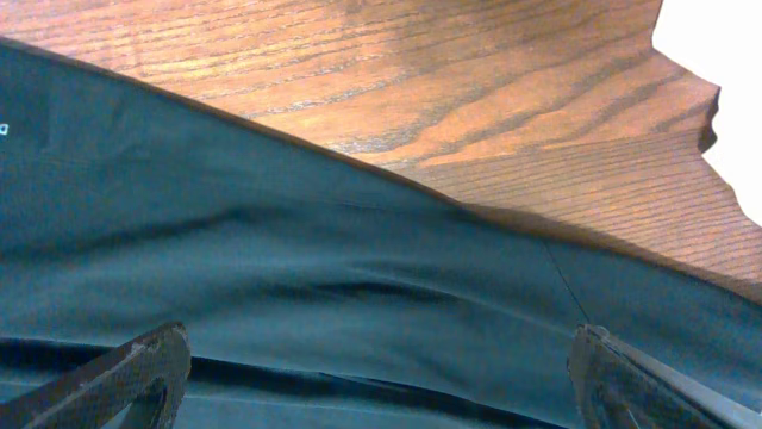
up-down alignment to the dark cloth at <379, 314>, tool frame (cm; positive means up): -10.2
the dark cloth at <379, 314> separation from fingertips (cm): 17.4
